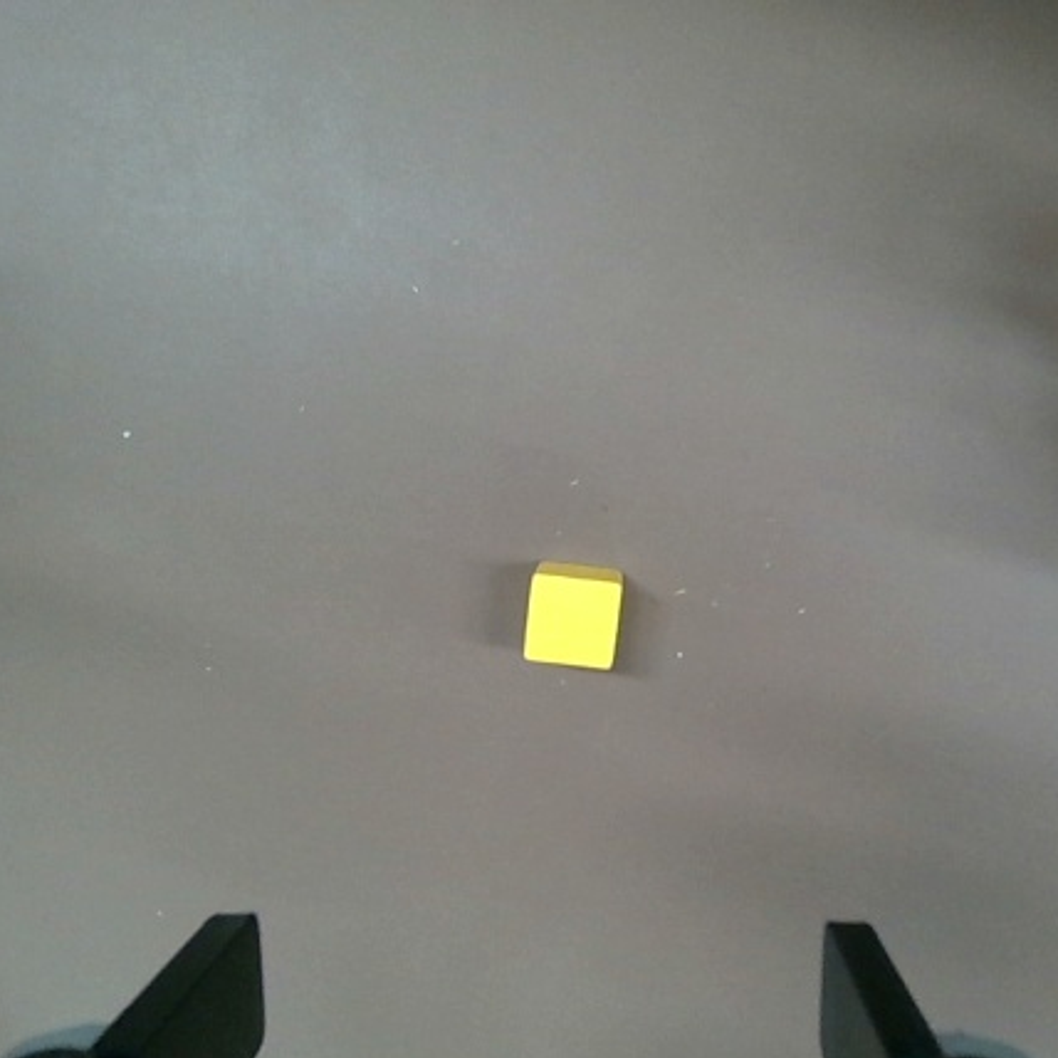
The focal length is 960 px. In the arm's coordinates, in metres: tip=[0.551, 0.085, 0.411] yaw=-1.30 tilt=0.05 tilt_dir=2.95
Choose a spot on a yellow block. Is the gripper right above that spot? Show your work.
Yellow block: pixel (572, 616)
Where the gripper would land: (601, 602)
Offset right in the picture ≈ -0.016 m
Offset up in the picture ≈ -0.008 m
Picture right, in the arm's axes = (cos(yaw), sin(yaw)) = (cos(-1.30), sin(-1.30)) = (0.267, -0.964)
Picture up, in the arm's axes = (-sin(yaw), cos(yaw)) = (0.964, 0.267)
Move = offset right · picture right + offset up · picture up = -0.016 · (0.267, -0.964) + (-0.008) · (0.964, 0.267) = (-0.012, 0.013) m
Target = tip + move = (0.551, 0.085) + (-0.012, 0.013) = (0.539, 0.098) m
Distance to move = √((-0.012)² + 0.013²) = 0.018 m
Lined up (within 0.02 m)? 0.018 < 0.02, so yes
